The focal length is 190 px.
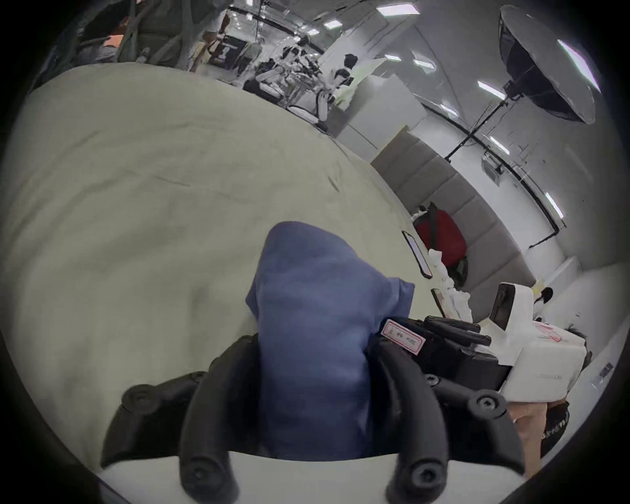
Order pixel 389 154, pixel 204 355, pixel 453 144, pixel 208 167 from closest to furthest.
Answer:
pixel 204 355, pixel 208 167, pixel 389 154, pixel 453 144

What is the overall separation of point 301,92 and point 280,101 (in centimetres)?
47.8

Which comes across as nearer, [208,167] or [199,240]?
[199,240]

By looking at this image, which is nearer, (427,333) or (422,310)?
(427,333)

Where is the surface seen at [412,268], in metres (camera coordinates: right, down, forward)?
(0.235, 0.038, 0.416)

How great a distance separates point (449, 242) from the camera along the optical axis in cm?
62.3

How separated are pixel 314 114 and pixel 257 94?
42.84 inches

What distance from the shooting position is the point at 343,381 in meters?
0.068

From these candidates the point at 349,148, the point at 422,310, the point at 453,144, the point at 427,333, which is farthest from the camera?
the point at 453,144

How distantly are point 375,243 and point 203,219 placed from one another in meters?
0.298

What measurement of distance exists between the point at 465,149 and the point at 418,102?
3.723 m

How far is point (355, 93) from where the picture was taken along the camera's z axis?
2.527 m

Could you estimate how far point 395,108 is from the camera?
227.2 cm

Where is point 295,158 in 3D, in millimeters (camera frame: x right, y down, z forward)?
(-43, -196, 357)

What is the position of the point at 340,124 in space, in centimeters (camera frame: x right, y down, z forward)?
(41.8, -215.4, 266.1)

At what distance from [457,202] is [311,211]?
2.664 ft

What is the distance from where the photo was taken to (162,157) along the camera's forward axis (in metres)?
0.142

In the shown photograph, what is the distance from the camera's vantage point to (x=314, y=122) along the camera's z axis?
228.9 cm

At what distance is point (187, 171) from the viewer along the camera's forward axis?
157mm

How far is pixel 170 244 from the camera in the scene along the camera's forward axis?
0.111 metres

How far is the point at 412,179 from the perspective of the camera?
0.882m

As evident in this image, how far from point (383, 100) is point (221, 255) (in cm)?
334.2

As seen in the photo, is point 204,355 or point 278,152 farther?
point 278,152
